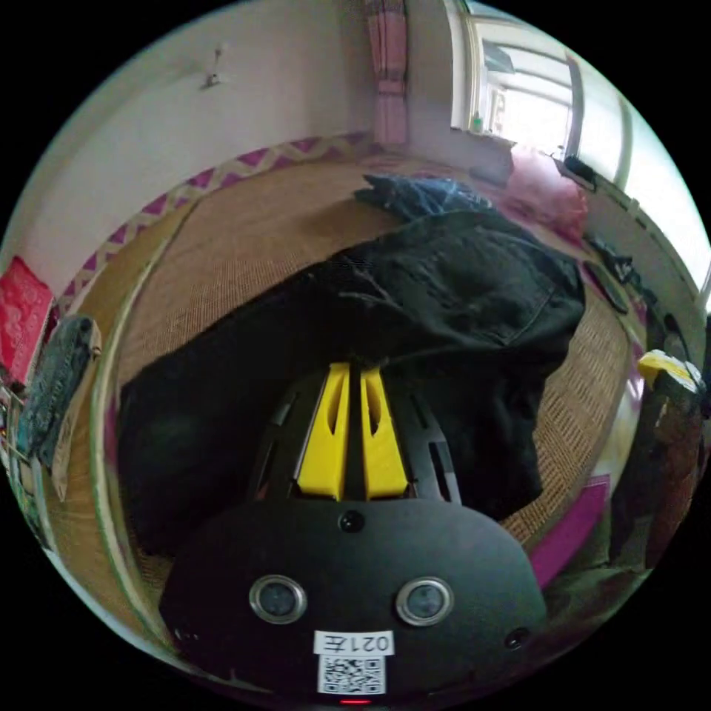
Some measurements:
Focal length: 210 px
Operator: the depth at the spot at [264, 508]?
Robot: The depth of the spot at [264, 508] is 2 inches.
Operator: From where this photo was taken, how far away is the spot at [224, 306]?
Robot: The spot at [224, 306] sits 13 inches from the camera.
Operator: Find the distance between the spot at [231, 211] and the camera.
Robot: The depth of the spot at [231, 211] is 26 inches.
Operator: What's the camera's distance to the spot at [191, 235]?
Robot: The spot at [191, 235] has a depth from the camera of 23 inches.
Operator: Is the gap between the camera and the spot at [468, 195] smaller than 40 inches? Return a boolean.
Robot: true
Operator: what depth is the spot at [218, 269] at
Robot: In this image, the depth of the spot at [218, 269] is roughly 16 inches.
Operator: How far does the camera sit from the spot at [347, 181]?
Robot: Looking through the camera, the spot at [347, 181] is about 30 inches away.
